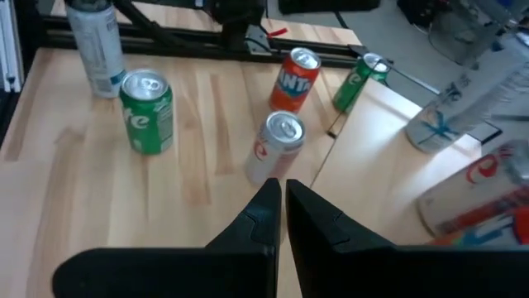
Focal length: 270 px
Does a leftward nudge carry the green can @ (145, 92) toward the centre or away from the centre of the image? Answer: Away from the centre.
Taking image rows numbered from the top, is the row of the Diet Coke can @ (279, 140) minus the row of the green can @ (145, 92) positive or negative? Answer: Positive.
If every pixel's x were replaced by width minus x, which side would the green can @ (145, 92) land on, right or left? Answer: Right.
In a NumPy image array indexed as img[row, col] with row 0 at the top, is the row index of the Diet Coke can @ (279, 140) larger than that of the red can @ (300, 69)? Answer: Yes.
